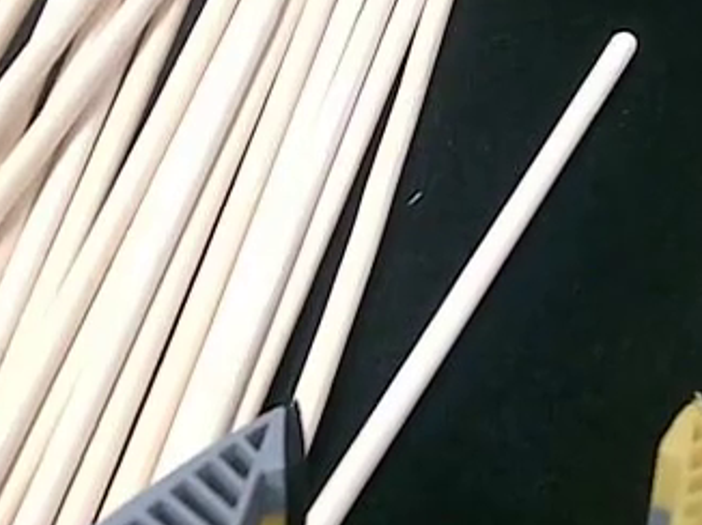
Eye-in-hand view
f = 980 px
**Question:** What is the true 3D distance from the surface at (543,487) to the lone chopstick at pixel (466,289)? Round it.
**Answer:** 4cm

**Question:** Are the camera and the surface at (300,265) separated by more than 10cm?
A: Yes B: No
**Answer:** A

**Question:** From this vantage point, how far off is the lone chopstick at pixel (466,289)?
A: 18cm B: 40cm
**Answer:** A

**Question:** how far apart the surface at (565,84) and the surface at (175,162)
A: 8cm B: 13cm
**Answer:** A

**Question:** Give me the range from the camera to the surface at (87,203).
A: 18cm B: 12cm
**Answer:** A

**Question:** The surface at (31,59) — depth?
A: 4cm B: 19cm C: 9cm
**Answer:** B

